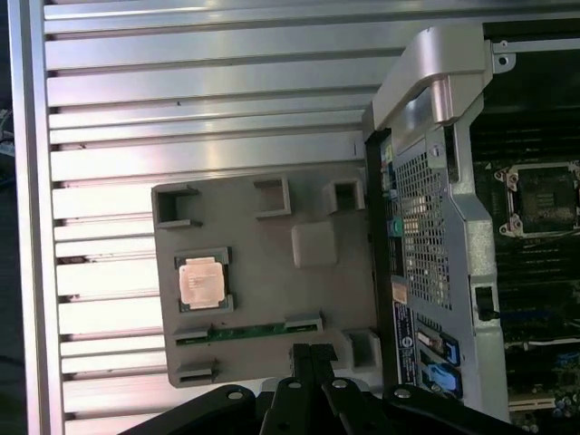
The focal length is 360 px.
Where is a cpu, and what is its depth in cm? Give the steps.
Position in the image: (200, 280)
Edges: (200, 258), (203, 308)
Span in pixels = √((203 - 200)² + (308 - 258)²) = 50 px
Real span ≈ 4.9 cm
Distance = focal length · real span / span in pixels = 360 · 4.9 / 50 = 35.3 cm
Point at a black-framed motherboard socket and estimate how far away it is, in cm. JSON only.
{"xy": [543, 198], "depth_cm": 36.2}
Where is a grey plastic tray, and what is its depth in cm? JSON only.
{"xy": [273, 336], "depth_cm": 36.5}
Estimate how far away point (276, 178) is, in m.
0.335
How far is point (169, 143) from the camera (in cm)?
37.9
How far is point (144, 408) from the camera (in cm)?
36.7
